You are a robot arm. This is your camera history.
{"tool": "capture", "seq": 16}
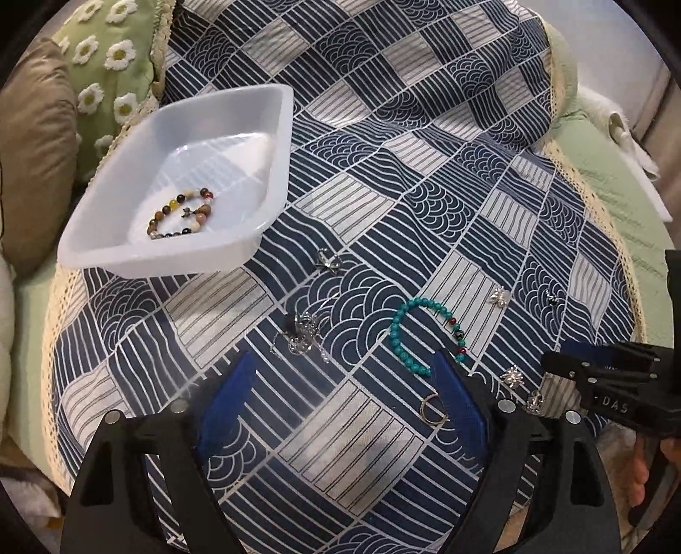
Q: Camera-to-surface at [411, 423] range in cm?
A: 15.6 centimeters
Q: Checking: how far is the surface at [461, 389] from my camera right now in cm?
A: 8.0 centimeters
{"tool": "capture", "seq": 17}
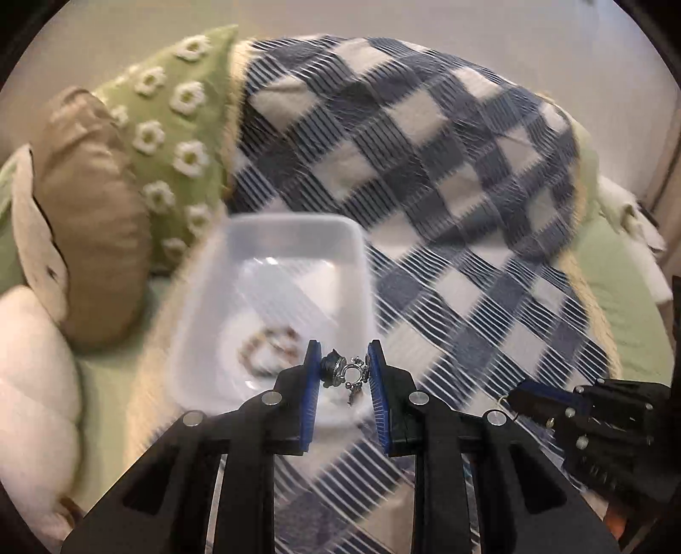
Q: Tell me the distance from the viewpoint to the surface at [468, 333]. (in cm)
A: 33.9 centimeters
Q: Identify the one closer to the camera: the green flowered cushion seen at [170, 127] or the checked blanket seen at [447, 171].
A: the green flowered cushion
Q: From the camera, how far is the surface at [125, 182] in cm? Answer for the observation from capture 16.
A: 20.3 centimeters
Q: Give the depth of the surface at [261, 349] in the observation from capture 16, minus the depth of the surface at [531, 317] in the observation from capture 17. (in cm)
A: -18.3 centimeters
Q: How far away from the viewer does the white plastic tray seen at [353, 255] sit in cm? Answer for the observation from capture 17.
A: 34.5 centimeters
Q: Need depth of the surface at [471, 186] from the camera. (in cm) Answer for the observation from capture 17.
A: 38.7 centimeters
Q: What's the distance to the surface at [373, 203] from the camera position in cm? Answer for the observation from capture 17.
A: 41.1 centimeters
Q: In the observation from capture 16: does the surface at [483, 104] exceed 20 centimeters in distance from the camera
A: yes
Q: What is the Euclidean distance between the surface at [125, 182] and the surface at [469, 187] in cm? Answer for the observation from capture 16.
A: 40.6 centimeters
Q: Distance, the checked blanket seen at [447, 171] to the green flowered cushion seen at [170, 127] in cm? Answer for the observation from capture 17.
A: 41.3 centimeters
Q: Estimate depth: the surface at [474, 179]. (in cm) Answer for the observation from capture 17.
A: 38.1 centimeters
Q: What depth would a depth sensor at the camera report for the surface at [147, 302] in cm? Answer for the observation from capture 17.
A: 33.1 centimeters
